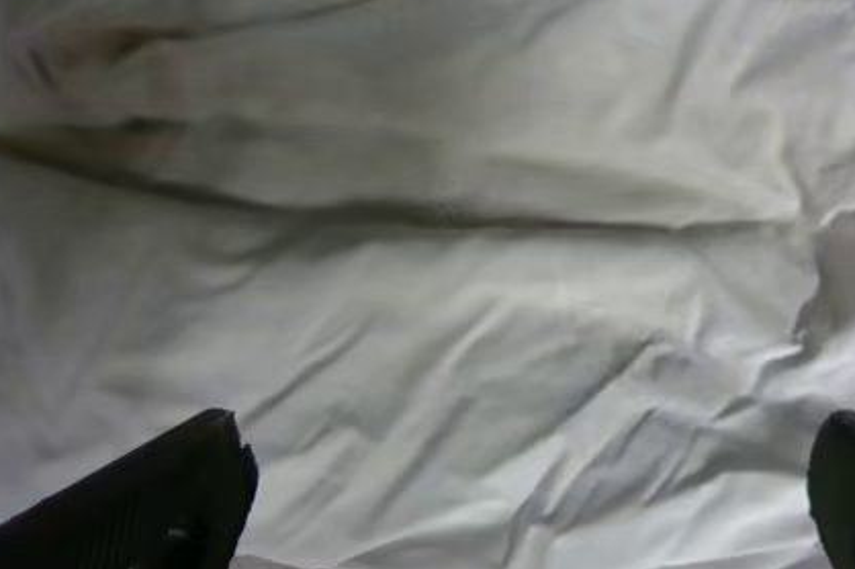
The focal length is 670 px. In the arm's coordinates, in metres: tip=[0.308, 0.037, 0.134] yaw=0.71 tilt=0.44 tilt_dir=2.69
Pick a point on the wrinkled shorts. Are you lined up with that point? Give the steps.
Wrinkled shorts: pixel (534, 246)
Spot straight below the gripper: (604, 291)
Error right in the picture ≈ -0.025 m
Error up in the picture ≈ 0.016 m
Picture right, in the arm's axes = (cos(yaw), sin(yaw)) = (cos(0.71), sin(0.71)) = (0.758, 0.652)
Picture up, in the arm's axes = (-sin(yaw), cos(yaw)) = (-0.652, 0.758)
Move = error right × picture right + error up × picture up = -0.025 × (0.758, 0.652) + 0.016 × (-0.652, 0.758) = (-0.029, -0.004) m
New position = tip + move = (0.308, 0.037) + (-0.029, -0.004) = (0.279, 0.033) m
Distance to move = √((-0.029)² + (-0.004)²) = 0.029 m
Lined up (within 0.02 m)? 0.029 ≥ 0.02, so no
